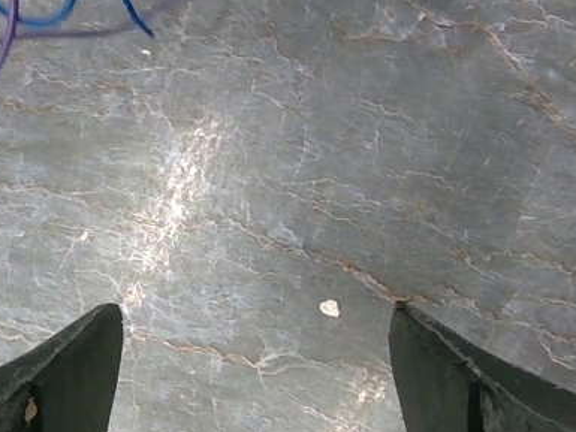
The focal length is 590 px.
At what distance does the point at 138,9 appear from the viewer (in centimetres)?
20.8

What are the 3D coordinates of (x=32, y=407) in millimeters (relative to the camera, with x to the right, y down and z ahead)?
(-40, 30, 88)

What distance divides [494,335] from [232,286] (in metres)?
0.09

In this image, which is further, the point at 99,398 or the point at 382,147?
the point at 382,147

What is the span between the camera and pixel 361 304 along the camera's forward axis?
0.21 metres

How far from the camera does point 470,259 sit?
19.7cm

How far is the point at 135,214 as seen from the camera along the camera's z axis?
0.22 meters

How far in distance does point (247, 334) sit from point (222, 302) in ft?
0.05

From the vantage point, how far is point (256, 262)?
0.21m

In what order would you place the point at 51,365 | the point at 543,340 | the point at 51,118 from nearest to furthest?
the point at 51,365, the point at 543,340, the point at 51,118

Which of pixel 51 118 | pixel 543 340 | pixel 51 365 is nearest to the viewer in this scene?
pixel 51 365

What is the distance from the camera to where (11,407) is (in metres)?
0.08

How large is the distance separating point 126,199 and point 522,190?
0.14 metres

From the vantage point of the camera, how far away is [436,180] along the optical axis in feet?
0.64

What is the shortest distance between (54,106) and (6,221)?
51 mm

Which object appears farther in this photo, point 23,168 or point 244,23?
point 23,168

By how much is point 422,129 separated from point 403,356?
8.6cm

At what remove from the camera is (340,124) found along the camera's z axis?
7.87 inches

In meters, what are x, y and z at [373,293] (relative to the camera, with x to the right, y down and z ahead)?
(0.030, 0.027, 0.205)

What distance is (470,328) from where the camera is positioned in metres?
0.20

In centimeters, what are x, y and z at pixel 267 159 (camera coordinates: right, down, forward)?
(-0.7, -2.0, 20.6)

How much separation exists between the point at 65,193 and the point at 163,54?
6.6 centimetres

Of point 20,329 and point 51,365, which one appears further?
point 20,329
